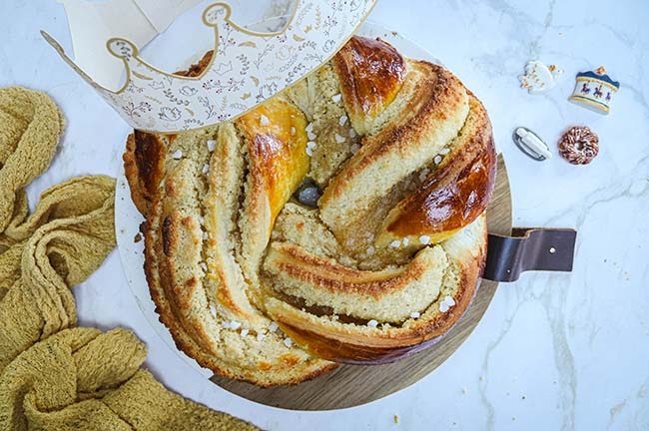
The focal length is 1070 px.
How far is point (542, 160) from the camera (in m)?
0.734
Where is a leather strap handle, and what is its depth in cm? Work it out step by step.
Location: (529, 252)
Endpoints: (486, 261), (574, 242)
Size in the image = √((574 − 486)² + (261 − 242)²) = 90 px
Actual size ≈ 5.8 cm
Distance from the camera = focal length × actual size / size in the image = 1070 × 5.8 / 90 = 69.0 cm
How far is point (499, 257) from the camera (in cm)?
67.8
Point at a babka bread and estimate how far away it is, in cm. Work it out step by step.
Location: (333, 240)
Endpoints: (157, 303), (489, 130)
Size in the image = √((489 − 157)² + (303 − 130)²) = 374 px
Actual size ≈ 21.9 cm
Distance from the camera = focal length × actual size / size in the image = 1070 × 21.9 / 374 = 62.7 cm
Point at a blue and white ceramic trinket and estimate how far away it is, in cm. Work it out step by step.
Location: (594, 90)
Endpoints: (568, 99), (618, 82)
Size in the image = √((618 − 568)² + (99 − 82)²) = 53 px
Actual size ≈ 3.6 cm
Distance from the camera = focal length × actual size / size in the image = 1070 × 3.6 / 53 = 72.7 cm
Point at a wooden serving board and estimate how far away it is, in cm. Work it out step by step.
Location: (393, 373)
Endpoints: (295, 409), (510, 232)
Size in the image = √((510 − 295)² + (409 − 232)²) = 278 px
Actual size ≈ 18.3 cm
Distance from the camera = focal length × actual size / size in the image = 1070 × 18.3 / 278 = 70.4 cm
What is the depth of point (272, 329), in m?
0.632
